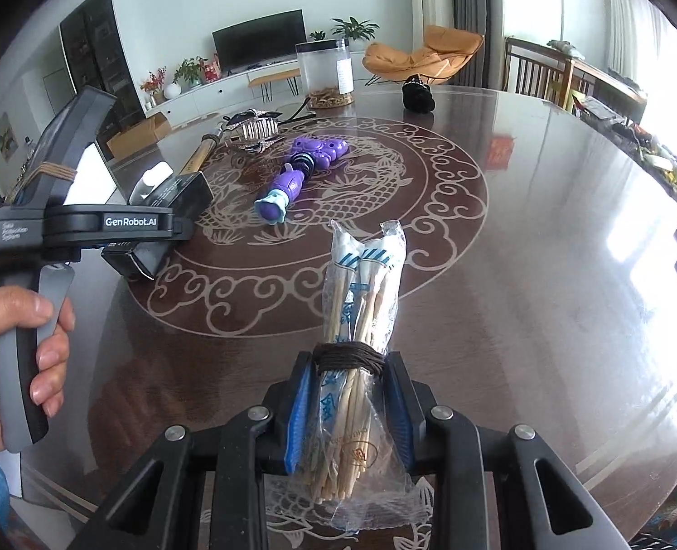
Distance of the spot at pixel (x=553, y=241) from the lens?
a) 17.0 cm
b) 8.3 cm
a)
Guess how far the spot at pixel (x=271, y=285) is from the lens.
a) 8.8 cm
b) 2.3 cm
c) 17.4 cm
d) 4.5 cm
c)
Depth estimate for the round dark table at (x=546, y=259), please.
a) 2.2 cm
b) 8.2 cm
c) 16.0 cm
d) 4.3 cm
c)
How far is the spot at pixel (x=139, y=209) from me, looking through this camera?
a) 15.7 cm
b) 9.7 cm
a)
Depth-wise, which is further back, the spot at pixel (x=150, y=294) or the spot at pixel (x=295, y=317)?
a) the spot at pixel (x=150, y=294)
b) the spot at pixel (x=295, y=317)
a)
